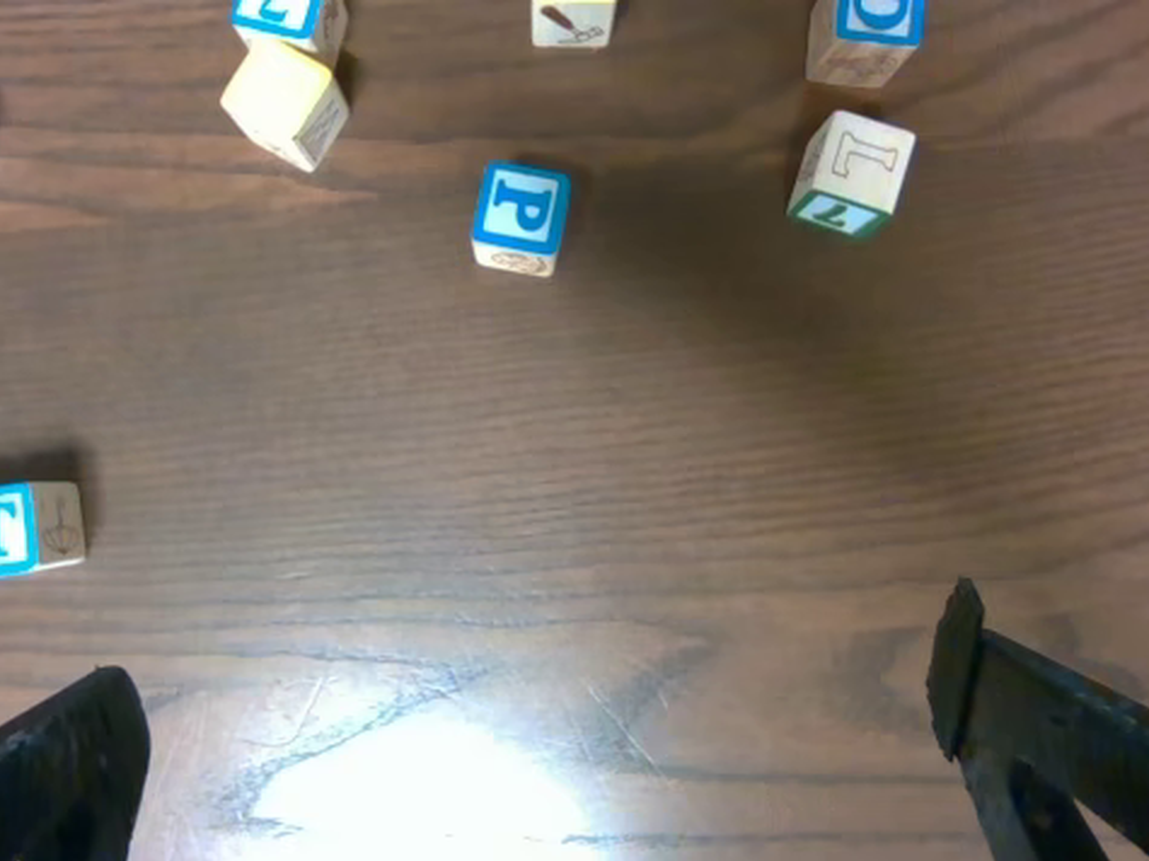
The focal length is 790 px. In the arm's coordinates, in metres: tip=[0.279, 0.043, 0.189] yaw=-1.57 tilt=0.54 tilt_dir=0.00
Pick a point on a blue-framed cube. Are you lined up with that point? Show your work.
Blue-framed cube: at (523, 194)
Going straight down, the gripper lands at: (527, 584)
Offset right in the picture ≈ -0.002 m
Offset up in the picture ≈ 0.136 m
Picture right, in the arm's axes = (cos(yaw), sin(yaw)) = (cos(-1.57), sin(-1.57)) = (0.001, -1.000)
Picture up, in the arm's axes = (-sin(yaw), cos(yaw)) = (1.000, 0.001)
Move = offset right × picture right + offset up × picture up = -0.002 × (0.001, -1.000) + 0.136 × (1.000, 0.001) = (0.136, 0.002) m
Target = tip + move = (0.279, 0.043) + (0.136, 0.002) = (0.415, 0.045) m
Distance to move = √(0.136² + 0.002²) = 0.136 m
Lined up (within 0.02 m)? 0.136 ≥ 0.02, so no
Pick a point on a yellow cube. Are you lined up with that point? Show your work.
Yellow cube: at (281, 100)
Going straight down, the gripper lands at: (527, 584)
Offset right in the picture ≈ -0.087 m
Offset up in the picture ≈ 0.170 m
Picture right, in the arm's axes = (cos(yaw), sin(yaw)) = (cos(-1.57), sin(-1.57)) = (0.001, -1.000)
Picture up, in the arm's axes = (-sin(yaw), cos(yaw)) = (1.000, 0.001)
Move = offset right × picture right + offset up × picture up = -0.087 × (0.001, -1.000) + 0.170 × (1.000, 0.001) = (0.170, 0.087) m
Target = tip + move = (0.279, 0.043) + (0.170, 0.087) = (0.449, 0.130) m
Distance to move = √(0.170² + 0.087²) = 0.191 m
Lined up (within 0.02 m)? 0.191 ≥ 0.02, so no
